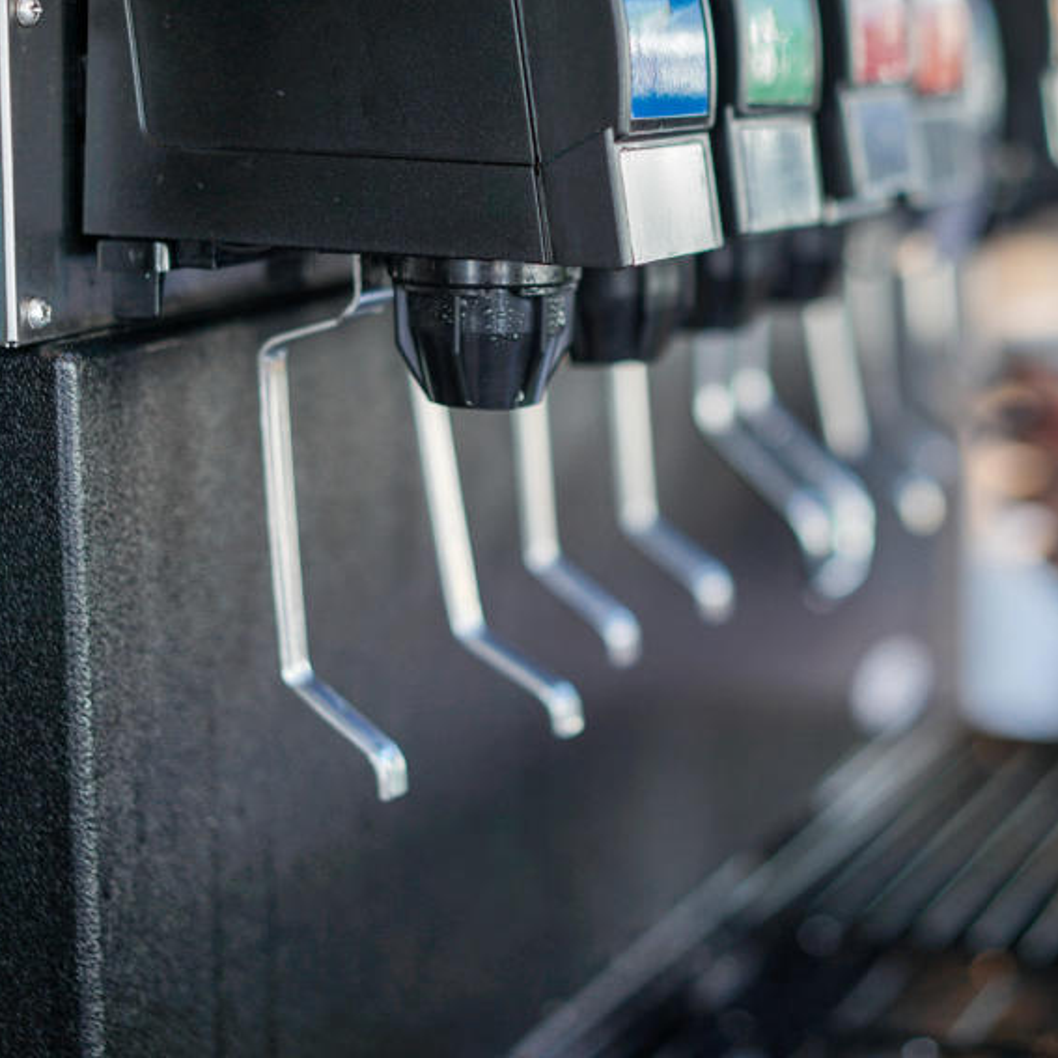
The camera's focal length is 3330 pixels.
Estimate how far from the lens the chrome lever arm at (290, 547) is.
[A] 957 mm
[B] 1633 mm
A
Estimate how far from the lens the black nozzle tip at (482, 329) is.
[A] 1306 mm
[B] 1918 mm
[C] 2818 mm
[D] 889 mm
D
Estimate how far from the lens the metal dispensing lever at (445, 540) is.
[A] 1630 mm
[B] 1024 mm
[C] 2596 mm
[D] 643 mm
B
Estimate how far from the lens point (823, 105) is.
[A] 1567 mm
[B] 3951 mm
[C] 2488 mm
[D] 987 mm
D
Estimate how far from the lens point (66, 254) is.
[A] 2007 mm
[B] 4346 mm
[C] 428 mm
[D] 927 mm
D
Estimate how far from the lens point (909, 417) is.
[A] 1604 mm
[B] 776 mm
A
